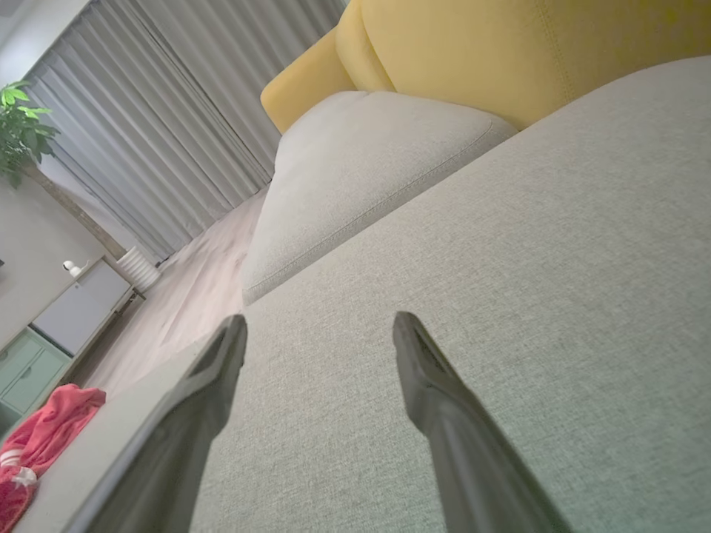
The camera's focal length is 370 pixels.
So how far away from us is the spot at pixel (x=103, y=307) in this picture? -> I'd estimate 98.1 inches.
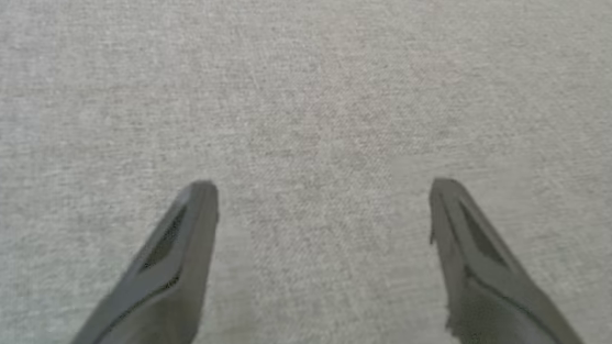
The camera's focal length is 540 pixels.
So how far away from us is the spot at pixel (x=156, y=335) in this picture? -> I'd estimate 3.0 inches.
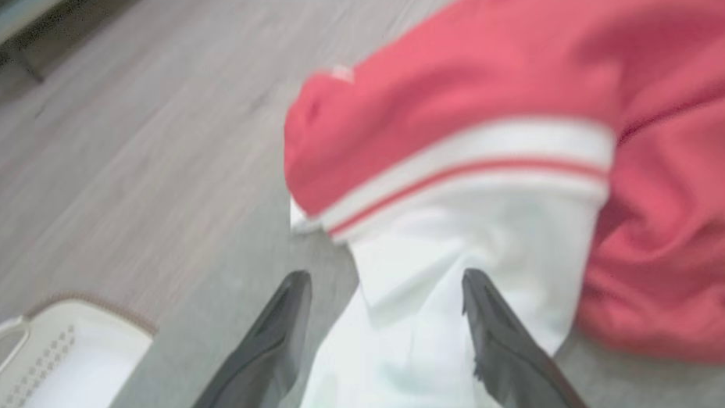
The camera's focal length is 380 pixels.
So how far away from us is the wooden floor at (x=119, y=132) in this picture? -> I'd estimate 38.0 inches.
